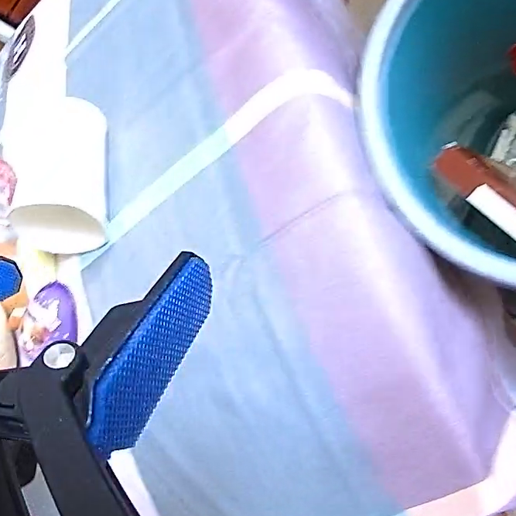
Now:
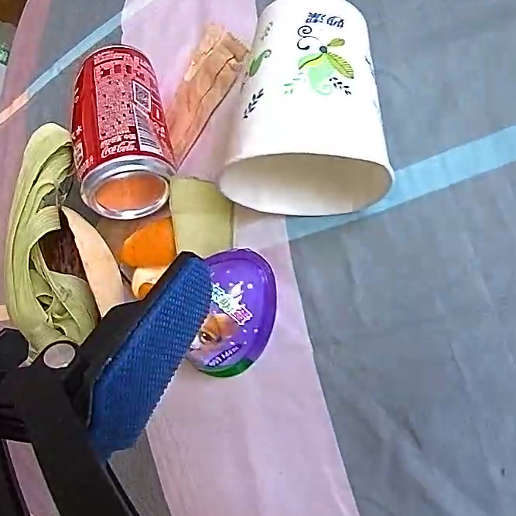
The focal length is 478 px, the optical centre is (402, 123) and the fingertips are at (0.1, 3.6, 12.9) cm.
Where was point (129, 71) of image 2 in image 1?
out of view
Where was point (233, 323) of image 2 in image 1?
[47, 329]
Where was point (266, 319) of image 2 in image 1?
[71, 325]
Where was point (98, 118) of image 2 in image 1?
out of view
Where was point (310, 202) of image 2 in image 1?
[81, 241]
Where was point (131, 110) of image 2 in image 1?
out of view
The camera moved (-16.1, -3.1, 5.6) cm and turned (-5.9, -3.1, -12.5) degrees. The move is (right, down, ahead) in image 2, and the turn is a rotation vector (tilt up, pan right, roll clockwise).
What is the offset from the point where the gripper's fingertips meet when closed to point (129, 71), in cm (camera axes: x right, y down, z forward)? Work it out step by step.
In image 1: out of view, so can't triangulate
Estimated depth ~ 24.5 cm
Right of the camera ~ -15.9 cm
Down from the camera ~ -3.0 cm
Offset = (right, down, depth) - fingertips = (-15.9, -3.0, 24.5) - (0.1, 3.6, 12.9) = (-16.0, -6.6, 11.6) cm
Between the fingers? no
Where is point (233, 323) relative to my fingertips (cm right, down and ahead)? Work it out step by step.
In image 1: (47, 329)
Lens distortion: too large to triangulate
Estimated depth ~ 18.8 cm
Right of the camera ~ -7.5 cm
Down from the camera ~ 8.8 cm
Offset = (right, down, depth) - fingertips = (-7.5, 8.8, 18.8) - (0.1, 3.6, 12.9) = (-7.6, 5.2, 5.9) cm
Between the fingers? no
